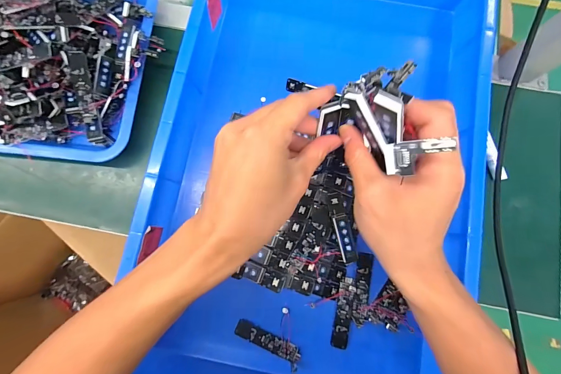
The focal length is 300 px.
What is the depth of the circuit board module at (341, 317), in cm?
35.4
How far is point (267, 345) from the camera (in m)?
0.350
